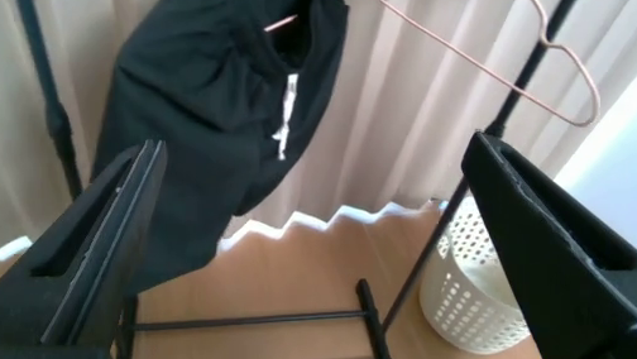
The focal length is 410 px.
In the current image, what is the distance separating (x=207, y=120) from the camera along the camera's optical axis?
1.717 feet

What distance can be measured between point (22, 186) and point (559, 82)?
5.608ft

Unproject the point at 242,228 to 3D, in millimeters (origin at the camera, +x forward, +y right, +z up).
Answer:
(1533, -286, -180)

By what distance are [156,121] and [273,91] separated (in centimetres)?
19.9

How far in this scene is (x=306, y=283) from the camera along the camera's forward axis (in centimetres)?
145.7

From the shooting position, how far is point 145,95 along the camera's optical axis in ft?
1.463

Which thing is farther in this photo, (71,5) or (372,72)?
(372,72)

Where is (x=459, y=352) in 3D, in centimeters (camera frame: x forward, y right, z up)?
(136.6, 44.3, -54.7)

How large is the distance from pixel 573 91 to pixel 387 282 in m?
0.911

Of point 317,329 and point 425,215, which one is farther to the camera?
point 425,215

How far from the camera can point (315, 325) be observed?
1.343 metres

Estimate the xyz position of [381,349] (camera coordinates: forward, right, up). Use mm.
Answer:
(1301, 188, -520)

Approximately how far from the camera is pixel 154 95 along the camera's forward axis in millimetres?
455

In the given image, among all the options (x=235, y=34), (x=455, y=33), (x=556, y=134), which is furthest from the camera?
(x=556, y=134)

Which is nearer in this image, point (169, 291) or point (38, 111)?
point (38, 111)

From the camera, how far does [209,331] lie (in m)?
1.268

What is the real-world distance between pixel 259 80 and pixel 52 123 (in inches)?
12.57

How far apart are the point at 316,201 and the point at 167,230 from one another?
972mm

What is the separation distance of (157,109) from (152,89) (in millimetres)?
24

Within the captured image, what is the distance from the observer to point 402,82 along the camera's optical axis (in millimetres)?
1279

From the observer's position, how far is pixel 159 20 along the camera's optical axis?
431 millimetres

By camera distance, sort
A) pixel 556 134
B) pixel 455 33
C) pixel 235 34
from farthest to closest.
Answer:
pixel 556 134 > pixel 455 33 > pixel 235 34

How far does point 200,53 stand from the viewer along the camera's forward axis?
48.3 centimetres
